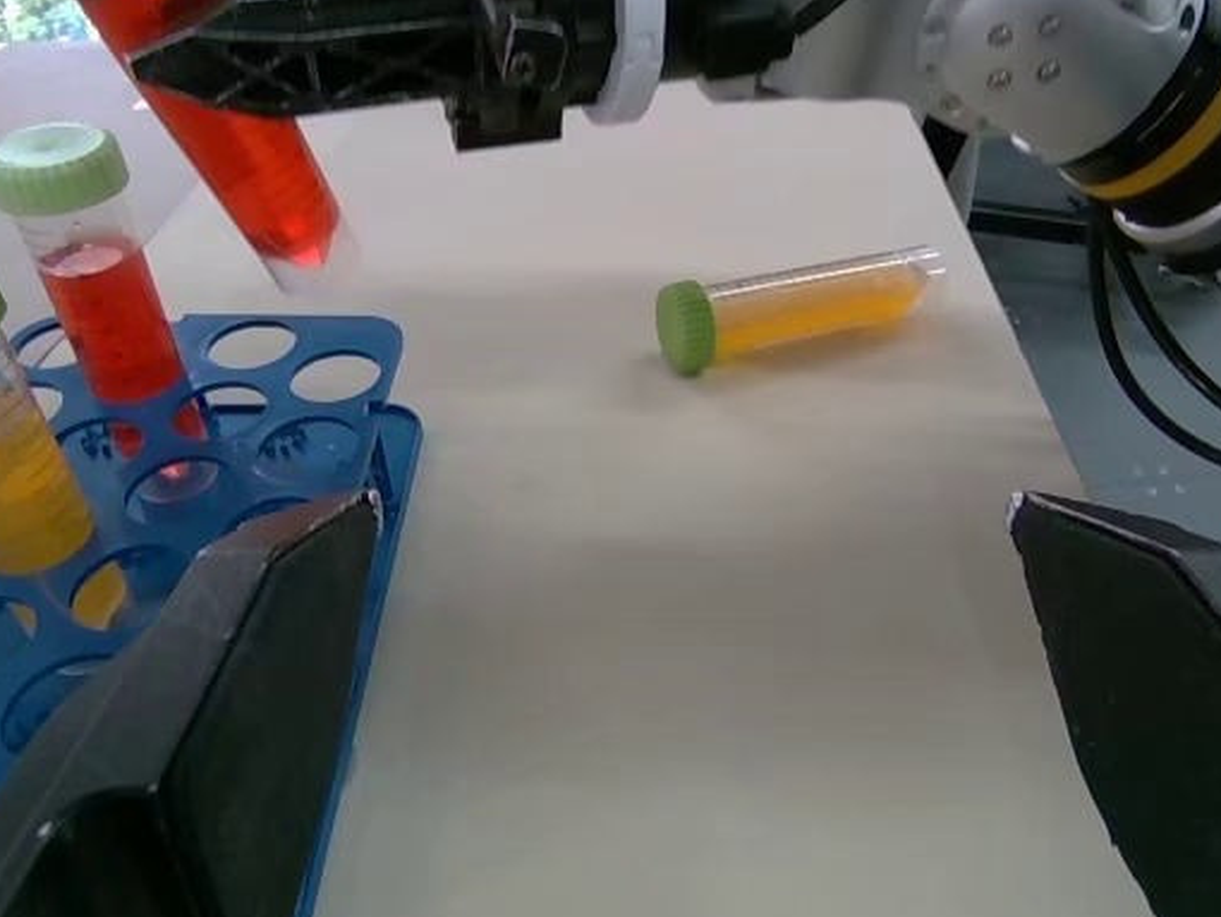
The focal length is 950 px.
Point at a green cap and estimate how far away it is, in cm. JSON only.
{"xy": [685, 329], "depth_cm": 35.9}
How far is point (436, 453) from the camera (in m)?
0.341
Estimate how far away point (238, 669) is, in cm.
6.6
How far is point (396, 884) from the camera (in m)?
0.223
